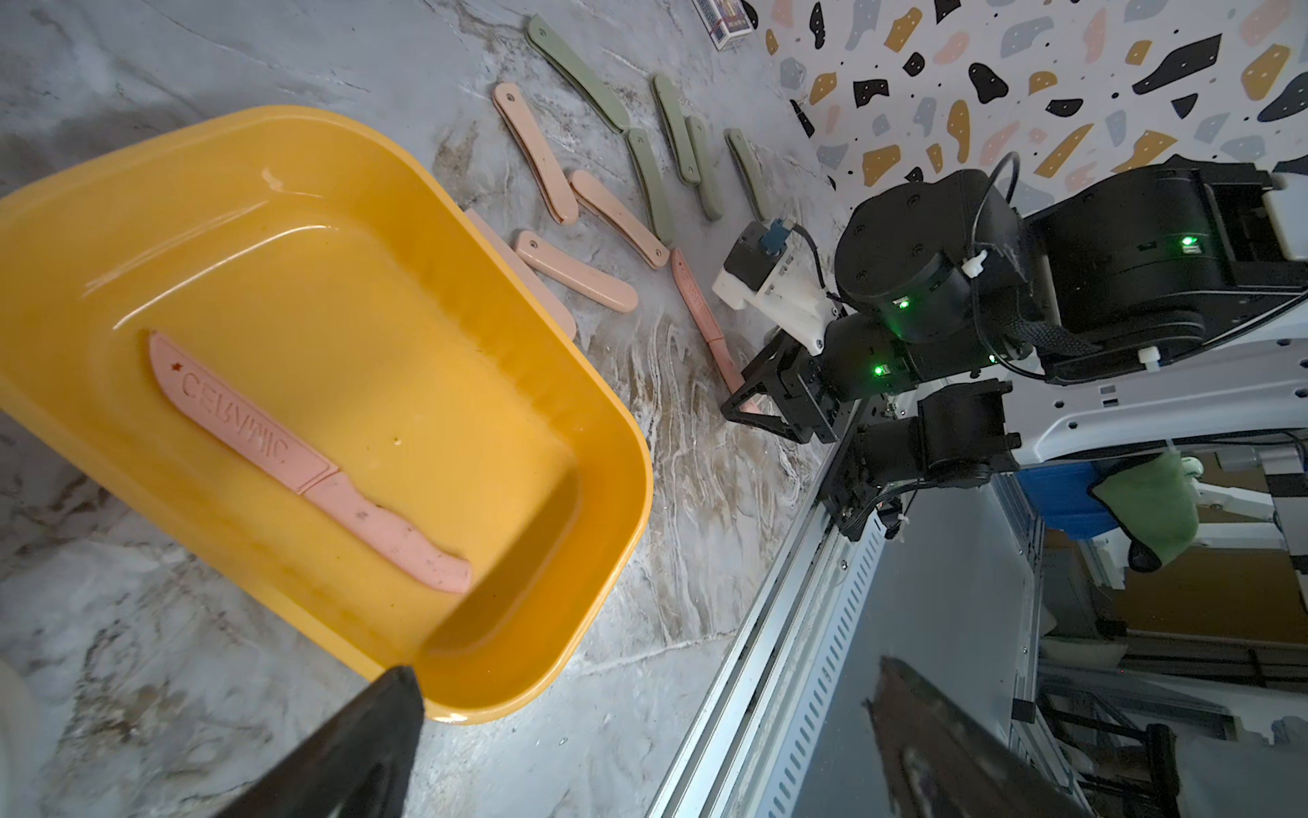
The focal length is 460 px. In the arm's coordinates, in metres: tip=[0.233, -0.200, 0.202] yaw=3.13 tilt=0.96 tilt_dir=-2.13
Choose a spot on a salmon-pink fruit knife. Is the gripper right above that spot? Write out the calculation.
Salmon-pink fruit knife: at (193, 387)
Where the gripper would land: (433, 621)
Offset right in the picture ≈ -0.110 m
Offset up in the picture ≈ 0.093 m
Picture right, in the arm's axes = (cos(yaw), sin(yaw)) = (cos(3.13), sin(3.13)) = (-1.000, 0.012)
Picture up, in the arm's axes = (-sin(yaw), cos(yaw)) = (-0.012, -1.000)
Move = offset right × picture right + offset up × picture up = -0.110 × (-1.000, 0.012) + 0.093 × (-0.012, -1.000) = (0.109, -0.094) m
Goal = tip + move = (0.233, -0.200) + (0.109, -0.094) = (0.342, -0.294) m
Distance to move = √(0.109² + (-0.094)²) = 0.144 m
Lined up (within 0.02 m)? 0.144 ≥ 0.02, so no
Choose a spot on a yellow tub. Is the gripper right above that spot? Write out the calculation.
Yellow tub: at (261, 234)
Where the gripper would land: (433, 621)
Offset right in the picture ≈ -0.102 m
Offset up in the picture ≈ 0.167 m
Picture right, in the arm's axes = (cos(yaw), sin(yaw)) = (cos(3.13), sin(3.13)) = (-1.000, 0.012)
Picture up, in the arm's axes = (-sin(yaw), cos(yaw)) = (-0.012, -1.000)
Move = offset right × picture right + offset up × picture up = -0.102 × (-1.000, 0.012) + 0.167 × (-0.012, -1.000) = (0.100, -0.168) m
Goal = tip + move = (0.233, -0.200) + (0.100, -0.168) = (0.333, -0.368) m
Distance to move = √(0.100² + (-0.168)²) = 0.196 m
Lined up (within 0.02 m)? 0.196 ≥ 0.02, so no
